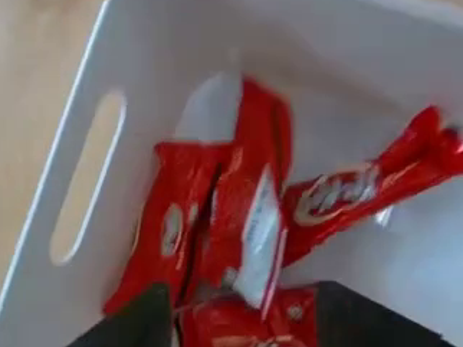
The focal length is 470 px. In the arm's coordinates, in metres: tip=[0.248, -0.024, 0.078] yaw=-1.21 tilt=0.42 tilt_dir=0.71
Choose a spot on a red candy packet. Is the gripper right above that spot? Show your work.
Red candy packet: pixel (430, 156)
Going straight down, the gripper lands at: (256, 280)
Gap right in the picture ≈ 0.060 m
Gap up in the picture ≈ 0.042 m
Picture right, in the arm's axes = (cos(yaw), sin(yaw)) = (cos(-1.21), sin(-1.21)) = (0.353, -0.936)
Picture up, in the arm's axes = (-sin(yaw), cos(yaw)) = (0.936, 0.353)
Move = gap right × picture right + gap up × picture up = 0.060 × (0.353, -0.936) + 0.042 × (0.936, 0.353) = (0.060, -0.041) m
New position = tip + move = (0.248, -0.024) + (0.060, -0.041) = (0.308, -0.065) m
Distance to move = √(0.060² + (-0.041)²) = 0.073 m
Lined up (within 0.02 m)? 0.073 ≥ 0.02, so no
